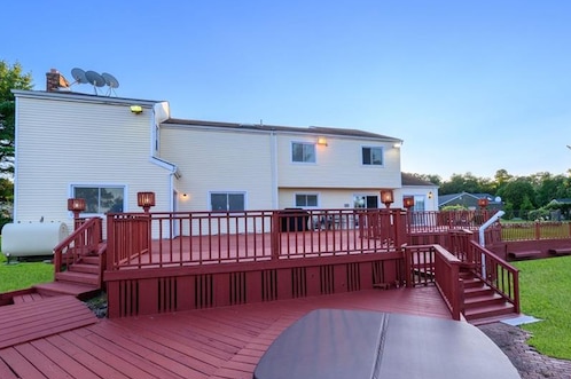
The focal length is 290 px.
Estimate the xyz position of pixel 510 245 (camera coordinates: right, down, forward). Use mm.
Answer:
(10132, 2543, 12324)

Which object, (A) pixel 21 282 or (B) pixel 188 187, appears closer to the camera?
(A) pixel 21 282

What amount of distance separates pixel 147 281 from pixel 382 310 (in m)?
3.47

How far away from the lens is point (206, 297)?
14.4 ft

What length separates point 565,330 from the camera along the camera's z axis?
5238 millimetres

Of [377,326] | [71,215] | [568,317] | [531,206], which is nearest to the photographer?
[377,326]

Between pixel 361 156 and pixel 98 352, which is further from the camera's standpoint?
pixel 361 156

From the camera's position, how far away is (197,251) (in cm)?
568

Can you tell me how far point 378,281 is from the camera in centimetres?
527

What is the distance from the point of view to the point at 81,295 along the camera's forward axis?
461cm

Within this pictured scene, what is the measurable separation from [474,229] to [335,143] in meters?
7.14

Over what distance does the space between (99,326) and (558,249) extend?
17701mm

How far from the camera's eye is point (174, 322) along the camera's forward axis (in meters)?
3.85

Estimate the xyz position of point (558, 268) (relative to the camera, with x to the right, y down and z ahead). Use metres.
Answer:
(10.41, 3.02, 10.30)

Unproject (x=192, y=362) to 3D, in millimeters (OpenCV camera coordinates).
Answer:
(-902, 1696, 2762)

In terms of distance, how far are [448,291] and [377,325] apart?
2.21 meters

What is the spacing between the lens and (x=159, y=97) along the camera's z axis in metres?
15.0

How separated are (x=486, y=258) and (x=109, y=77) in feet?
47.0

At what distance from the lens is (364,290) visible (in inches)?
201

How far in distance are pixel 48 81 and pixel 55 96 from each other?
84.6 inches

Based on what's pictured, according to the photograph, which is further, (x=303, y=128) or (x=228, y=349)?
(x=303, y=128)

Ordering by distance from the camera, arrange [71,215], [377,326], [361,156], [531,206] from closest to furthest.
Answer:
[377,326] < [71,215] < [361,156] < [531,206]

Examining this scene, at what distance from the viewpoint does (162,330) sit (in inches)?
142
